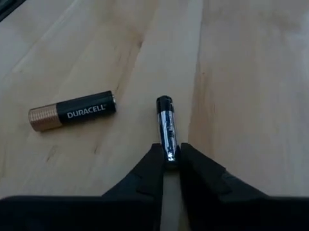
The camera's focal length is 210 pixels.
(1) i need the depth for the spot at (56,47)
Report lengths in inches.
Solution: Around 6.0 in
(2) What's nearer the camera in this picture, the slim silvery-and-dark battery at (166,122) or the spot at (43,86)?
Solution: The slim silvery-and-dark battery at (166,122)
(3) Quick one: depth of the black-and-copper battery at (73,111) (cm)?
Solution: Around 10.8 cm
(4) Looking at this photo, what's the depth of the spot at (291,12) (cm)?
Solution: Around 17.9 cm
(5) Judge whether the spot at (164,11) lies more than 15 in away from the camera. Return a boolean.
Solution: False
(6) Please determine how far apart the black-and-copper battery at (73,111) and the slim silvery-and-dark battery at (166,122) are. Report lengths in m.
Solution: Around 0.049 m
